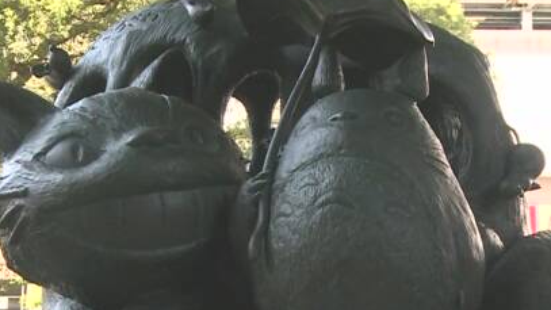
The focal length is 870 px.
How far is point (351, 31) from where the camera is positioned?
178cm

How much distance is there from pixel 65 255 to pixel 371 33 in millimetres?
752

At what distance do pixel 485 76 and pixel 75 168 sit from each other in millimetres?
1124

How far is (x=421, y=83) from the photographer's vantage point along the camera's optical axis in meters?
1.81

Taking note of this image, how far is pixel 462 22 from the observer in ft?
46.5

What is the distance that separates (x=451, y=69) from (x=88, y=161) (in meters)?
0.99

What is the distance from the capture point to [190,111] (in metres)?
1.87

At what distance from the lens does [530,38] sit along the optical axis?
3051 cm

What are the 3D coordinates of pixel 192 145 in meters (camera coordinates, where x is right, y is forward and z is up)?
(-0.17, 1.80, 0.02)

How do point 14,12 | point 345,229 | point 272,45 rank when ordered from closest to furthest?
point 345,229
point 272,45
point 14,12

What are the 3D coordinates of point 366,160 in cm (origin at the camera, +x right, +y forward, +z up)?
(17, 161, -1)

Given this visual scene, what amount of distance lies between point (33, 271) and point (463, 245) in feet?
2.74

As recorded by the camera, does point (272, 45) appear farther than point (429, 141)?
Yes

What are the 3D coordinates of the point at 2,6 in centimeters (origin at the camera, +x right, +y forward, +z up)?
(-383, 1230, 208)

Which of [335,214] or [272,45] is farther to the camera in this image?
[272,45]

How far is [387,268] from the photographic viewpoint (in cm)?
155

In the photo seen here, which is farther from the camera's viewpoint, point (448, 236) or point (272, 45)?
point (272, 45)

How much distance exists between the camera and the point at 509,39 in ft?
100.0

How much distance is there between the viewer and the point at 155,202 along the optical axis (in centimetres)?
168

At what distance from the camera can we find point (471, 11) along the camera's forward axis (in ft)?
103

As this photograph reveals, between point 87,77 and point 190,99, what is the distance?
12.3 inches

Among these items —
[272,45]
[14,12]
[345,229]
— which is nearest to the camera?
[345,229]

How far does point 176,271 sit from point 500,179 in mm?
899
